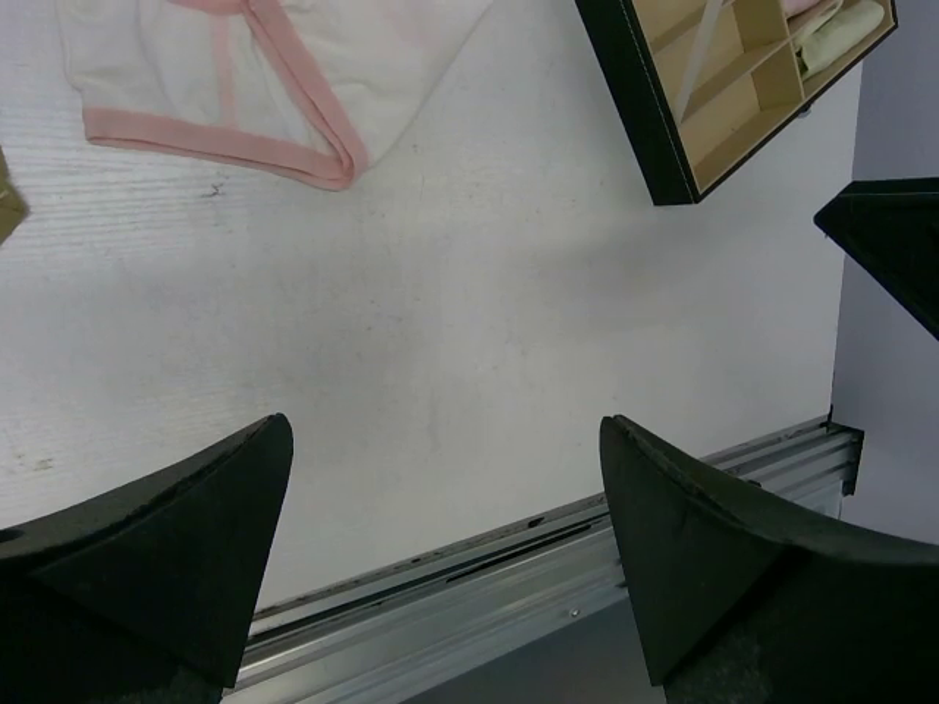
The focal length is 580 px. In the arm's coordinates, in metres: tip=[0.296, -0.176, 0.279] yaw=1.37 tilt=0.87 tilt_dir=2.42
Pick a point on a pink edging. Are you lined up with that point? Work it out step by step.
Pink edging: pixel (112, 128)
Where the gripper would land if lowered vertically: (258, 326)
Gap right in the picture ≈ -0.074 m
Gap up in the picture ≈ 0.114 m
Picture right, in the arm's axes = (cos(yaw), sin(yaw)) = (cos(1.37), sin(1.37)) = (0.199, 0.980)
Picture up, in the arm's axes = (-sin(yaw), cos(yaw)) = (-0.980, 0.199)
Move = gap right · picture right + gap up · picture up = -0.074 · (0.199, 0.980) + 0.114 · (-0.980, 0.199) = (-0.126, -0.050) m
New position = tip + move = (0.296, -0.176) + (-0.126, -0.050) = (0.170, -0.226) m
Length of the move = √((-0.126)² + (-0.050)²) = 0.136 m
Lined up (within 0.02 m)? 0.136 ≥ 0.02, so no
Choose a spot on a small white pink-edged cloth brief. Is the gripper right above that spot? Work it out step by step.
Small white pink-edged cloth brief: pixel (298, 88)
Where the gripper would land if lowered vertically: (258, 326)
Gap right in the picture ≈ 0.030 m
Gap up in the picture ≈ 0.150 m
Picture right, in the arm's axes = (cos(yaw), sin(yaw)) = (cos(1.37), sin(1.37)) = (0.199, 0.980)
Picture up, in the arm's axes = (-sin(yaw), cos(yaw)) = (-0.980, 0.199)
Move = gap right · picture right + gap up · picture up = 0.030 · (0.199, 0.980) + 0.150 · (-0.980, 0.199) = (-0.141, 0.059) m
New position = tip + move = (0.296, -0.176) + (-0.141, 0.059) = (0.155, -0.117) m
Length of the move = √((-0.141)² + 0.059²) = 0.153 m
Lined up (within 0.02 m)? 0.153 ≥ 0.02, so no
